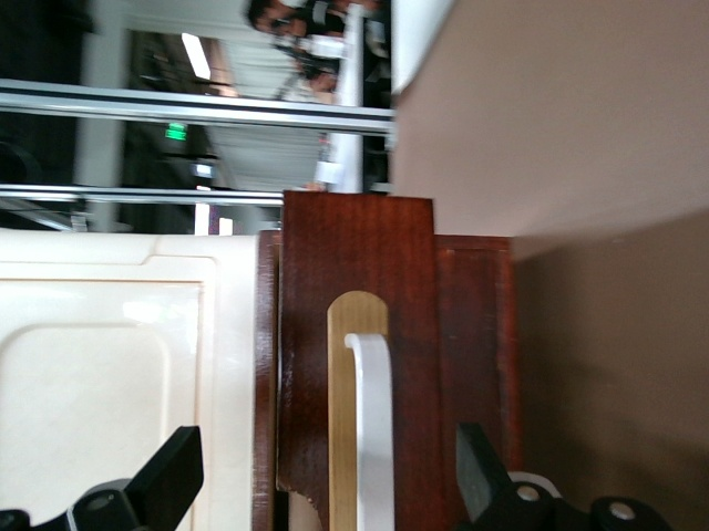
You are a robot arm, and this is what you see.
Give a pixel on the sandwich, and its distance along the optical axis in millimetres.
not in this picture
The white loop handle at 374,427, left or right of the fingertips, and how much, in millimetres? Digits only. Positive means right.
18
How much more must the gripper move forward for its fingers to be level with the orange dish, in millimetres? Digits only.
not in this picture
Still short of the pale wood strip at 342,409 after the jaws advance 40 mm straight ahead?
nope
